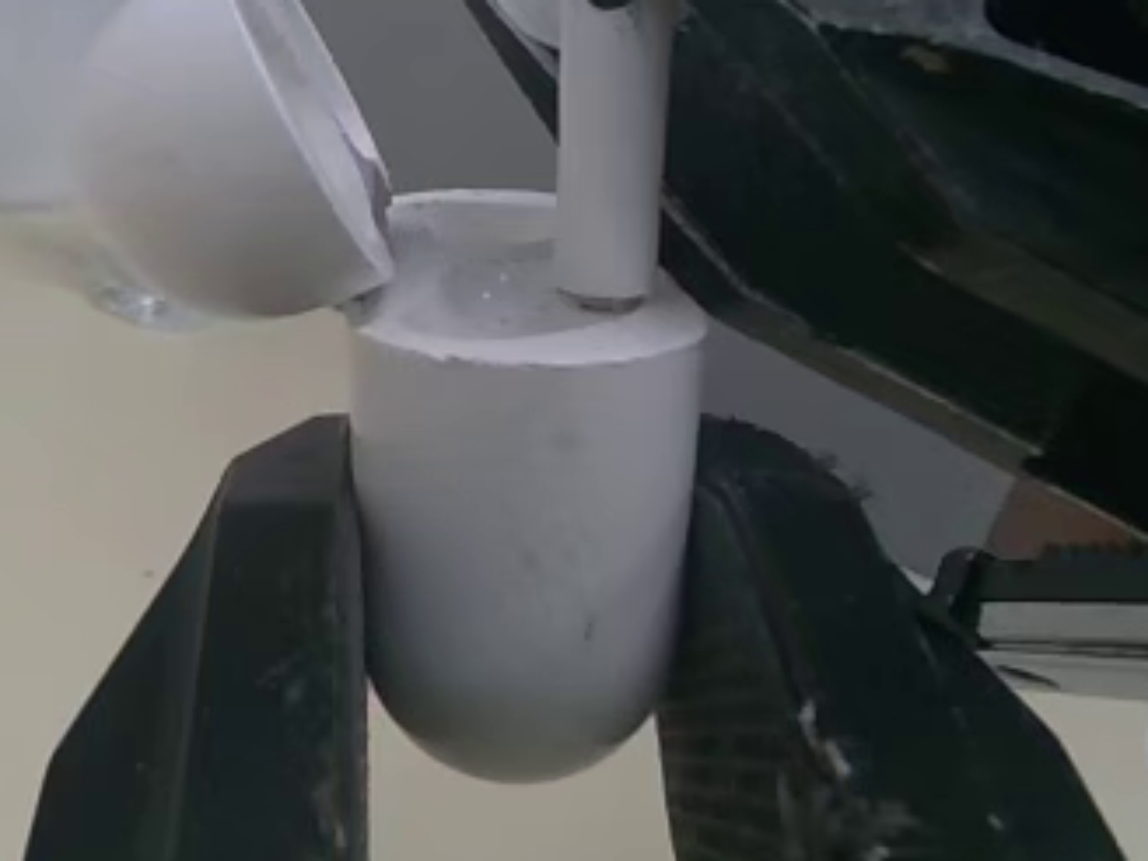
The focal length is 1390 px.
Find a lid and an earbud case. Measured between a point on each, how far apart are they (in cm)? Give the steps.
Lid: at (208, 145), depth ≈ 7.5 cm
Earbud case: at (523, 603), depth ≈ 7.6 cm
Difference across the image ≈ 3.0 cm
Depth difference = 7.6 - 7.5 = 0.1 cm
Total distance = √(difference across the image² + depth difference²) = √(3.0² + 0.1²) = 3.0 cm
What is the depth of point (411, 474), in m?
0.077
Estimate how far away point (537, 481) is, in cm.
7.4
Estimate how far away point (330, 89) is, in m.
0.082
